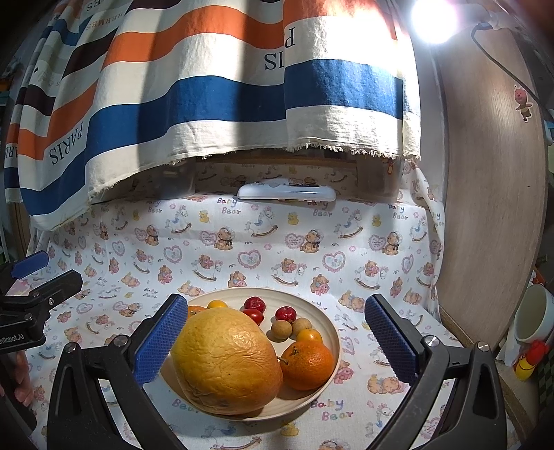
Say the depth of the point at [412, 193]. about 13.4 inches
Report the point-to-point distance between the point at [242, 55] and the point at [372, 245]. about 14.1 inches
The point at [372, 245] is how far from the camera? about 12.1 inches
